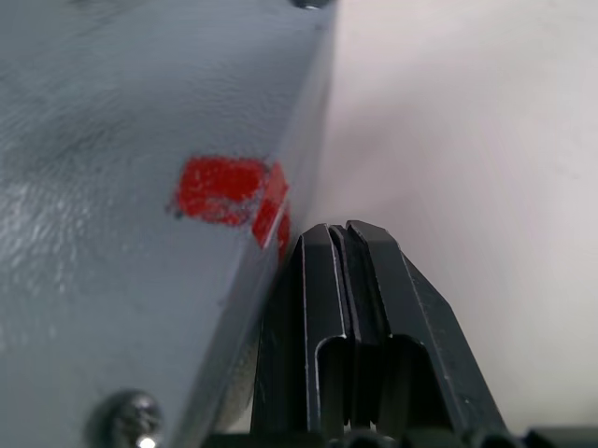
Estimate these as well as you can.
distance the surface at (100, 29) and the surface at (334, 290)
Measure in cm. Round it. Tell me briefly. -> It's about 6 cm.
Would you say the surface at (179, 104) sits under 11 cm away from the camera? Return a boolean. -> true
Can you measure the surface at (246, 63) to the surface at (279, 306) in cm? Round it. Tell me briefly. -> Straight line: 4 cm.
